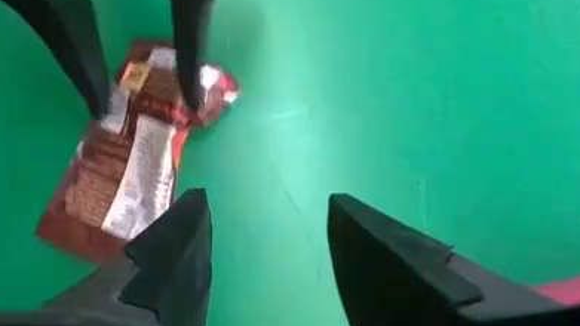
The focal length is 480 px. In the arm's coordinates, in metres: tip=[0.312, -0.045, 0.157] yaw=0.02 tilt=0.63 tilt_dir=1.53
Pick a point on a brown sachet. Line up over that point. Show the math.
Brown sachet: at (128, 153)
Where the gripper would land: (233, 239)
Error right in the image ≈ -0.057 m
Error up in the image ≈ 0.044 m
Image right, in the arm's axes = (cos(yaw), sin(yaw)) = (cos(0.02), sin(0.02)) = (1.000, 0.020)
Image up, in the arm's axes = (-sin(yaw), cos(yaw)) = (-0.020, 1.000)
Move = error right × image right + error up × image up = -0.057 × (1.000, 0.020) + 0.044 × (-0.020, 1.000) = (-0.058, 0.043) m
New position = tip + move = (0.312, -0.045) + (-0.058, 0.043) = (0.254, -0.002) m
Length of the move = √((-0.058)² + 0.043²) = 0.072 m
Lined up before moving (within 0.02 m)? 0.072 ≥ 0.02, so no
